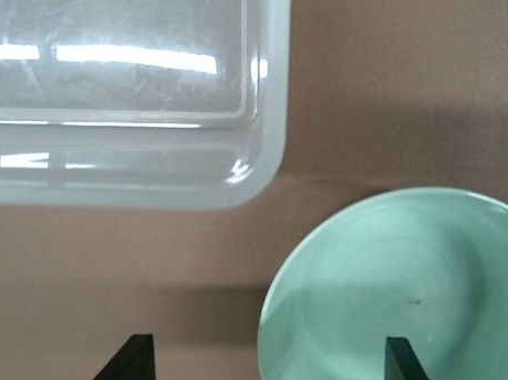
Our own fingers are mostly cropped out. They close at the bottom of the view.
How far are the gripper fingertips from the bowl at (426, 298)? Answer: 8.2 cm
